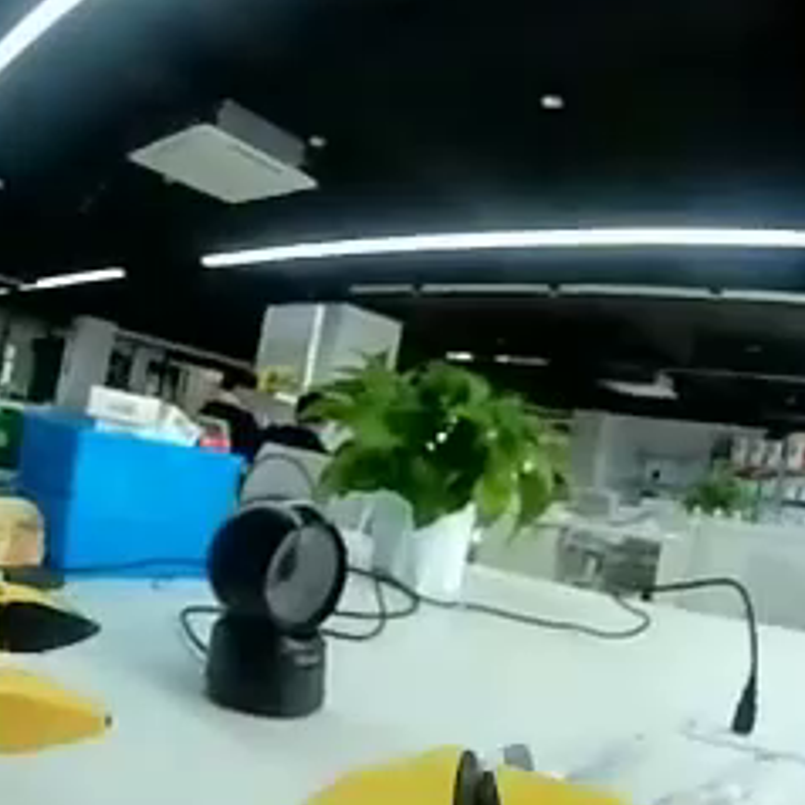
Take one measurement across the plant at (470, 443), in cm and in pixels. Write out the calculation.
Physical size ≈ 27.5 cm
Endpoints: (346, 443), (553, 443)
Size in the image = 553 − 346 = 207 px
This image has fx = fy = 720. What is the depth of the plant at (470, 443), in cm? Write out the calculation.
Distance from the camera = focal length × physical size ÷ size in the image = 720 × 27.5 ÷ 207 = 95.7 cm
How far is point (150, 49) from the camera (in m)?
2.998
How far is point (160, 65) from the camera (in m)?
3.142
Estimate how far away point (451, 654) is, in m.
0.648
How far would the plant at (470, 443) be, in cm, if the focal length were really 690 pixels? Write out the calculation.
Distance from the camera = focal length × physical size ÷ size in the image = 690 × 27.5 ÷ 207 = 91.7 cm
